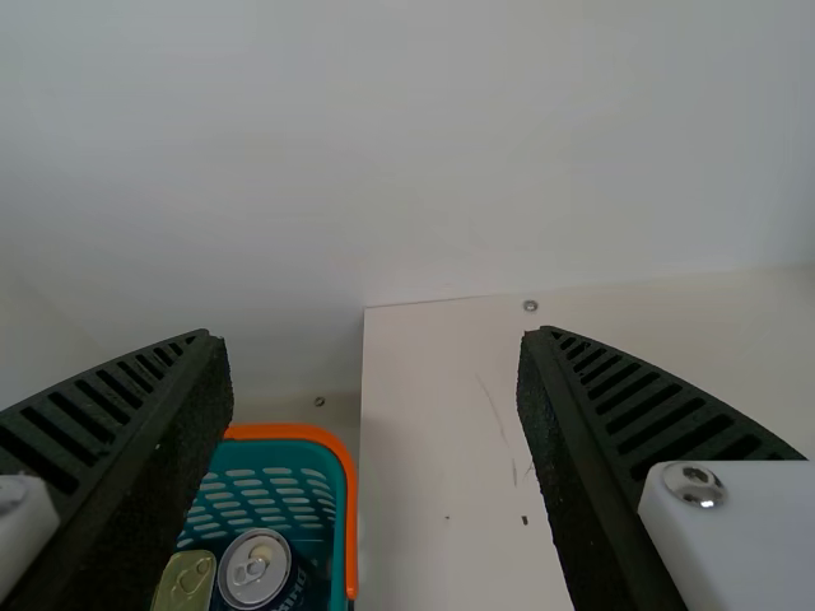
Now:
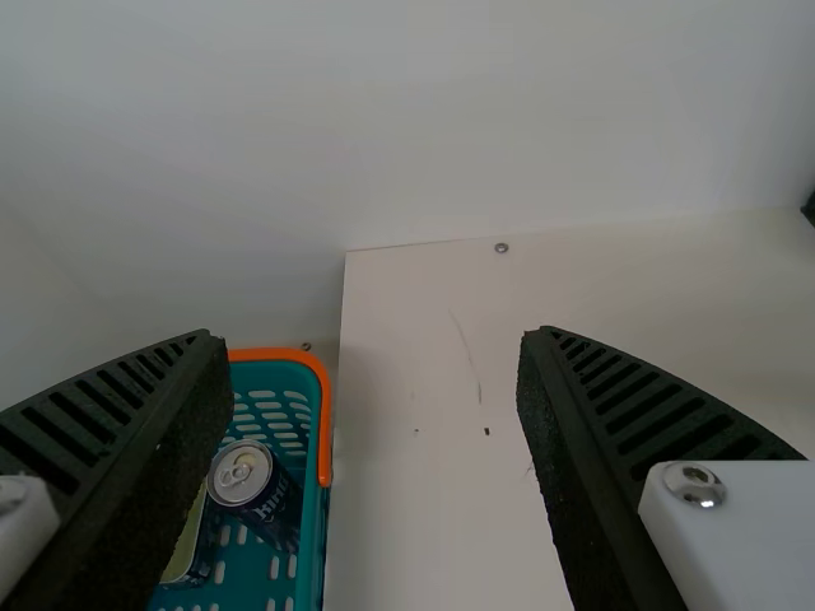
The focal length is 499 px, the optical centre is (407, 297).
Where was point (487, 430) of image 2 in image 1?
[524, 519]
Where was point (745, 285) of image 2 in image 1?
[797, 350]
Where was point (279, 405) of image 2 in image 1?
[295, 481]
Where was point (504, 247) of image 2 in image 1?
[534, 305]
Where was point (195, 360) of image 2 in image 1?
on the gripper
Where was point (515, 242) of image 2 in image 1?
[543, 300]
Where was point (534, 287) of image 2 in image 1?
hidden
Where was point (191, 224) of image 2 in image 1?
[201, 283]
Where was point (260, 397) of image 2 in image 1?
[275, 474]
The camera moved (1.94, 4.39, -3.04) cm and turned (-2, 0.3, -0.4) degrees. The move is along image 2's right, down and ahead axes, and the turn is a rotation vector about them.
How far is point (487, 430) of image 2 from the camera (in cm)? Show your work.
In image 1: (524, 519)
Lens distortion: small
Without the rotation = (524, 519) rotated by (2, -0.3, 0.4) degrees = (518, 499)
Parallax in y = 499 - 430 = 69 px
Pixels from centre = 499 - 297 = 202 px
Depth = (focal length * move down - pixels from centre * move ahead) / parallax = (499 * 4.39 - 202 * (-3.04)) / 69 = (2190.61 - (-614.08)) / 69 = 2804.69 / 69 = 40.6 cm
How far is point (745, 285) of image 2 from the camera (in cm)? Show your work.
In image 1: (797, 350)
Lens distortion: small
Without the rotation = (797, 350) rotated by (2, -0.3, 0.4) degrees = (791, 335)
Parallax in y = 335 - 285 = 50 px
Pixels from centre = 335 - 297 = 38 px
Depth = (focal length * move down - pixels from centre * move ahead) / parallax = (499 * 4.39 - 38 * (-3.04)) / 50 = (2190.61 - (-115.52)) / 50 = 2306.13 / 50 = 46.1 cm
